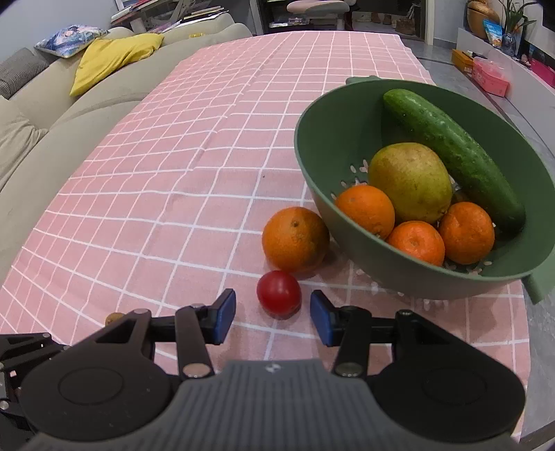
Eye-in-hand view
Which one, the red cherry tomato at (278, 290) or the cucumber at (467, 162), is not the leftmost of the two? The cucumber.
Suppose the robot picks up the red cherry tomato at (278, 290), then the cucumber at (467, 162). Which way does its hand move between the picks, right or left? Right.
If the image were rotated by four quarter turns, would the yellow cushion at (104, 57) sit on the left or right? Left.
